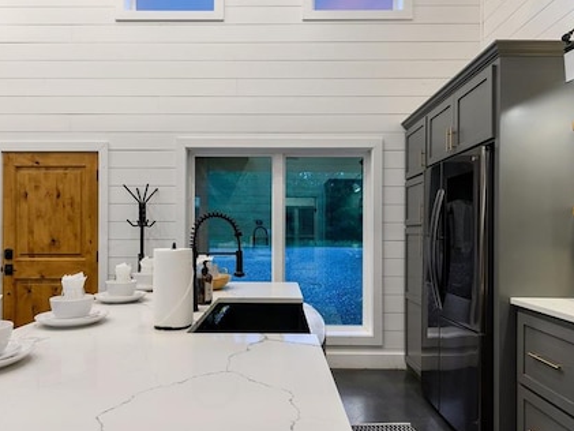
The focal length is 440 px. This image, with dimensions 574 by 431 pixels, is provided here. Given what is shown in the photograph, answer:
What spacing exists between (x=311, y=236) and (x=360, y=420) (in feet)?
6.15

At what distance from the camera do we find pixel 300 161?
14.4 feet

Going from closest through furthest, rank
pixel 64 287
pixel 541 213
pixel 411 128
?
pixel 64 287 < pixel 541 213 < pixel 411 128

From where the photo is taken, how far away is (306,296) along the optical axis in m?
4.35

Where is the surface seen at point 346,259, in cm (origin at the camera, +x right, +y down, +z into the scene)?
(60, 45, 437)

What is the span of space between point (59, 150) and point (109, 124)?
0.54 meters

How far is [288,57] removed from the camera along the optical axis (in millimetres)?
4243

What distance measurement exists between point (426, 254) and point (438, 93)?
1217mm

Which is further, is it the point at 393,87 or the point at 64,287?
the point at 393,87

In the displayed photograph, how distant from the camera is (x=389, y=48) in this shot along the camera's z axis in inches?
167

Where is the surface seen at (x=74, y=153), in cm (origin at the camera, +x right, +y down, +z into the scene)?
(-203, -59, 416)

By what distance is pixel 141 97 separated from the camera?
13.8 ft

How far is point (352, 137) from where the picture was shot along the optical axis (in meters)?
4.21

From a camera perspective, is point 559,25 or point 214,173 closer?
point 559,25

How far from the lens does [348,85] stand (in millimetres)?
4241

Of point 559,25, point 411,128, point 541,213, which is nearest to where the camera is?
point 541,213

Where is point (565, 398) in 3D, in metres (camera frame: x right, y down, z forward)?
(1.28, 0.84, 1.99)

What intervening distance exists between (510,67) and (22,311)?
4433 mm

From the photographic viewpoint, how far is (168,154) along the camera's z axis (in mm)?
4199

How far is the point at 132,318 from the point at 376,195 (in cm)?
289

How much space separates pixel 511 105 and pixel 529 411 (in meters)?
1.64

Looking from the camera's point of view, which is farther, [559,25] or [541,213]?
[559,25]

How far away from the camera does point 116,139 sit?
4186mm
